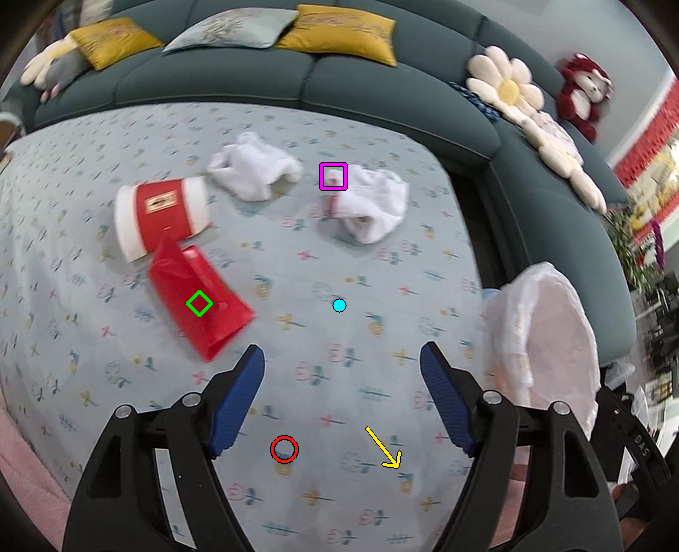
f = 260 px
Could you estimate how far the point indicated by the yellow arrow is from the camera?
Close to 6 inches.
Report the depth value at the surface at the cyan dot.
It's roughly 8 inches from the lens.
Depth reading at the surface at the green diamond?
6 inches, roughly.
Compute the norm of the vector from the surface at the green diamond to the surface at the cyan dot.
Approximately 4 inches.
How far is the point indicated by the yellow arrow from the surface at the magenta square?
Approximately 11 inches.
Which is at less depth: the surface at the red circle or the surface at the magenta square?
The surface at the red circle is closer to the camera.
